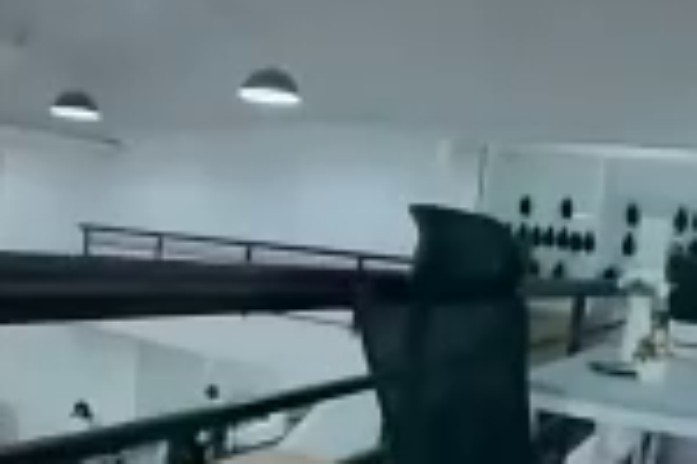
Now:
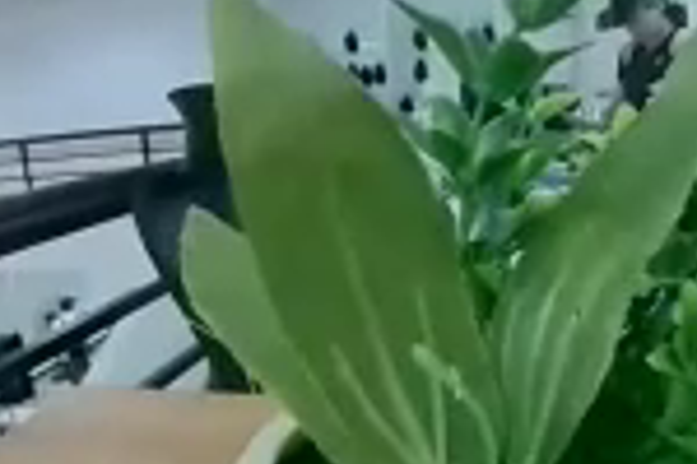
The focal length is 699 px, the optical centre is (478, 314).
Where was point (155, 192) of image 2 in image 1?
[377, 293]
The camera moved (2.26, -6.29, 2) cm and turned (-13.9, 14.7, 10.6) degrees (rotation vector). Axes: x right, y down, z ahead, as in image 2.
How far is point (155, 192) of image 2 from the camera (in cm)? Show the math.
Match in image 1: (377, 293)
Lens distortion: too large to triangulate
Depth by eye ≈ 107.6 cm
